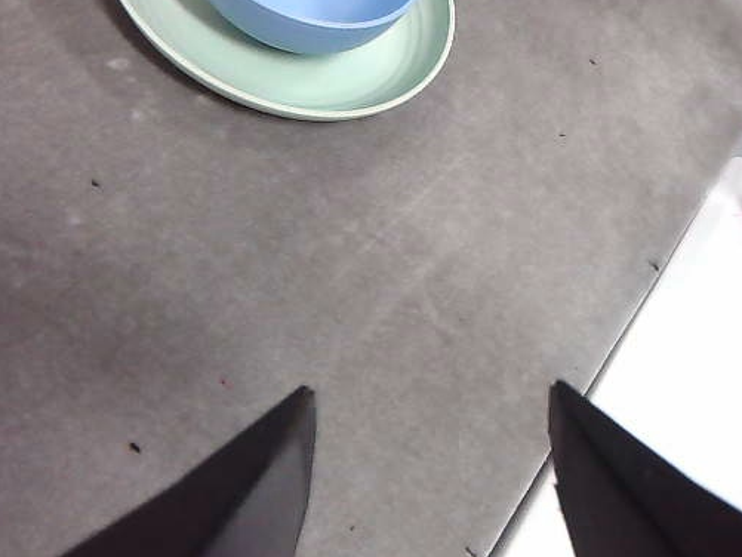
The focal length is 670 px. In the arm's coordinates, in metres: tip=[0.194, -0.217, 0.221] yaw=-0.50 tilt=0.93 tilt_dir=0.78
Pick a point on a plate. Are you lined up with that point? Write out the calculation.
Plate: pixel (387, 71)
Going straight down, the gripper lands at: (273, 532)
Offset right in the image ≈ 0.037 m
Offset up in the image ≈ 0.257 m
Image right, in the arm's axes = (cos(yaw), sin(yaw)) = (cos(-0.50), sin(-0.50)) = (0.878, -0.479)
Image up, in the arm's axes = (-sin(yaw), cos(yaw)) = (0.479, 0.878)
Move = offset right * image right + offset up * image up = 0.037 * (0.878, -0.479) + 0.257 * (0.479, 0.878) = (0.156, 0.208) m
Target = tip + move = (0.194, -0.217) + (0.156, 0.208) = (0.350, -0.009) m
Length of the move = sqrt(0.156^2 + 0.208^2) = 0.260 m
Lined up (within 0.02 m)? 0.260 >= 0.02, so no
